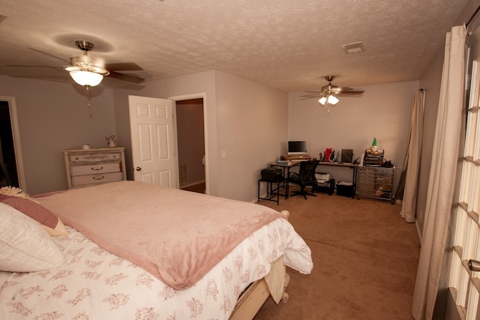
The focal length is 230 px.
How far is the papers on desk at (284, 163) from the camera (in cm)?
493.8
